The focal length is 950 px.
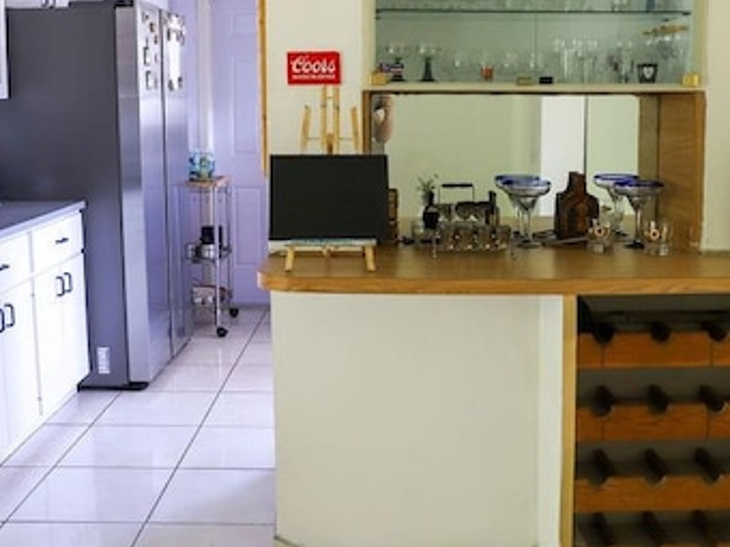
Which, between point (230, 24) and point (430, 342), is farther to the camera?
point (230, 24)

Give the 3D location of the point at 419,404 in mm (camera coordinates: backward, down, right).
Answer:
(-2844, 385, 163)

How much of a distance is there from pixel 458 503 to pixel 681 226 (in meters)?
1.06

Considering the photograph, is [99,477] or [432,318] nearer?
[432,318]

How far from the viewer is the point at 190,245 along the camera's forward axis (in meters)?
5.70

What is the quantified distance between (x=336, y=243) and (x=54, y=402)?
208 centimetres

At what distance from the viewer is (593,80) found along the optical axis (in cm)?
278

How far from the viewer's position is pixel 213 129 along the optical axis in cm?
609

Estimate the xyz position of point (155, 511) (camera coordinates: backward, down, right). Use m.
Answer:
(-3.25, 0.79, -0.70)

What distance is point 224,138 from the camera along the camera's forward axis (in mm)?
6094

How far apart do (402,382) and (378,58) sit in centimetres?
95

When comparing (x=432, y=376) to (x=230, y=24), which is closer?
(x=432, y=376)

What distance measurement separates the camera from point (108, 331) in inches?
180

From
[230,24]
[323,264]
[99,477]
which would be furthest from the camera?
[230,24]

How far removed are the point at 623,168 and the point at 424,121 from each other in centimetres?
68

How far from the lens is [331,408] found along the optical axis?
2.85m

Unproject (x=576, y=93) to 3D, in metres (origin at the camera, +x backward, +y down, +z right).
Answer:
(-2.76, -0.53, 0.62)

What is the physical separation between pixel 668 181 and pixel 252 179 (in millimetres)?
3607

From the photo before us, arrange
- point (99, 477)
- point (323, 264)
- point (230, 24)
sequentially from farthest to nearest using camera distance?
point (230, 24) → point (99, 477) → point (323, 264)

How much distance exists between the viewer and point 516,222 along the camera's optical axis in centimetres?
310

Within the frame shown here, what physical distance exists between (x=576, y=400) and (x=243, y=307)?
12.9 ft

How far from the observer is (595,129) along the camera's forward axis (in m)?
2.95

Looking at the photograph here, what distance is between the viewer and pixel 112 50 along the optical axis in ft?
14.1
